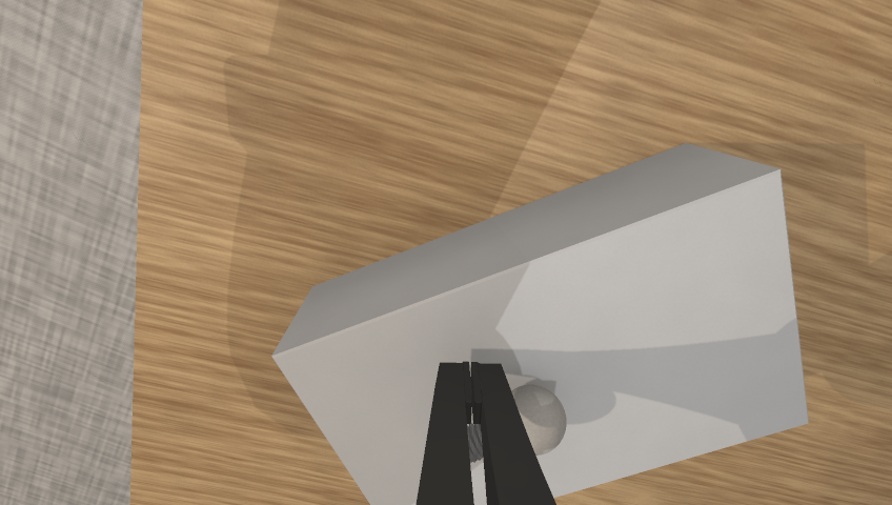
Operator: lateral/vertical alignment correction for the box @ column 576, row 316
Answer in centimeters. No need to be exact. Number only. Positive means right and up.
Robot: [+3, +2]
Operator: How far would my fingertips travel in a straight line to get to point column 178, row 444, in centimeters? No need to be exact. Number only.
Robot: 18
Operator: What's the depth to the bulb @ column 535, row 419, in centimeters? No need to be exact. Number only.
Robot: 13
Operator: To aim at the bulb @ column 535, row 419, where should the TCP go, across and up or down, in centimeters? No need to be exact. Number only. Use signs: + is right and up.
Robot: [+2, -1]
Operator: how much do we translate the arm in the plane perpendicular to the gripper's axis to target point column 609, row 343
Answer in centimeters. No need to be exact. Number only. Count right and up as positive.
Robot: [+5, +1]
